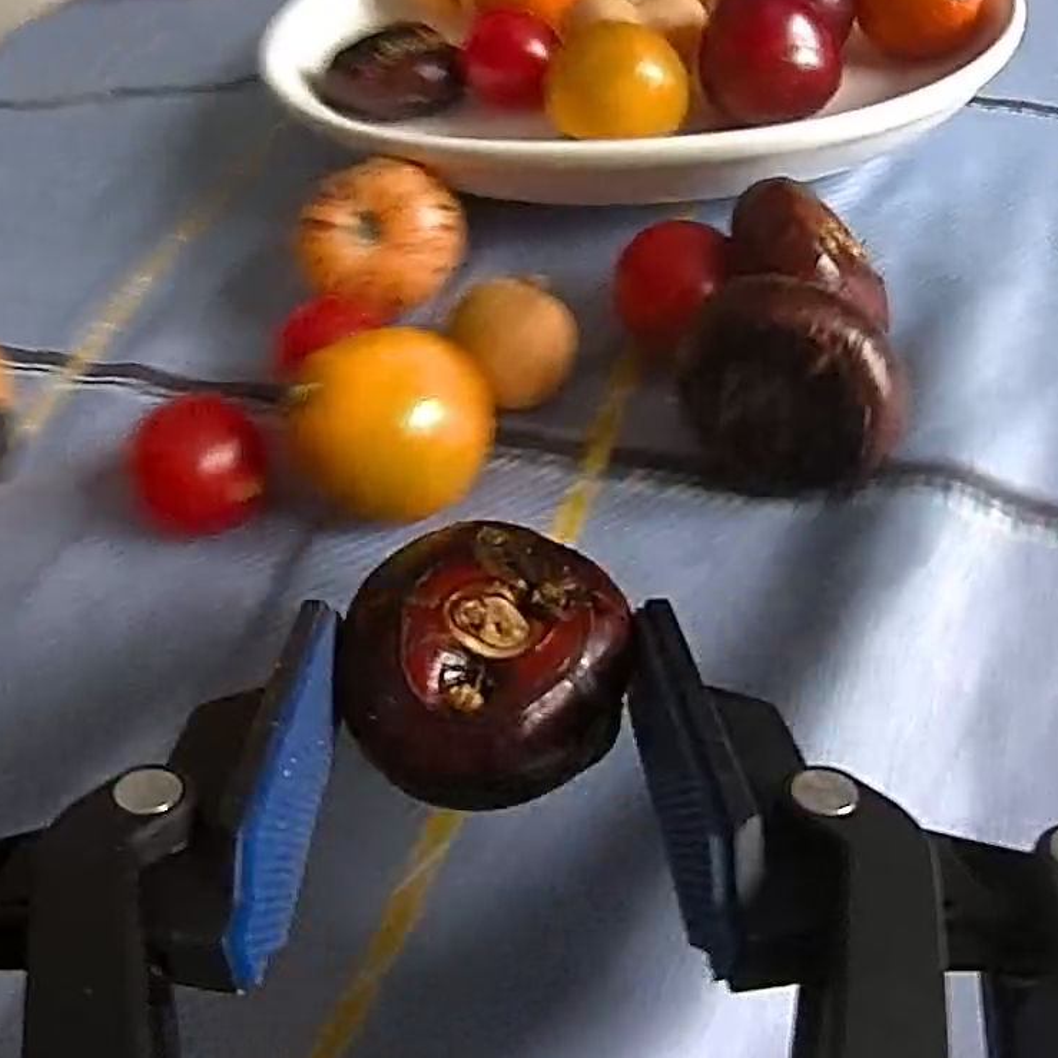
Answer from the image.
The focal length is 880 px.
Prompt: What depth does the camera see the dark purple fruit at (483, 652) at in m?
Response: 0.109 meters

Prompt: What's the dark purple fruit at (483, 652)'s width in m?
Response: 0.038 meters

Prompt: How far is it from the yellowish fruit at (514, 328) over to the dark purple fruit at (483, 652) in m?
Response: 0.084 meters

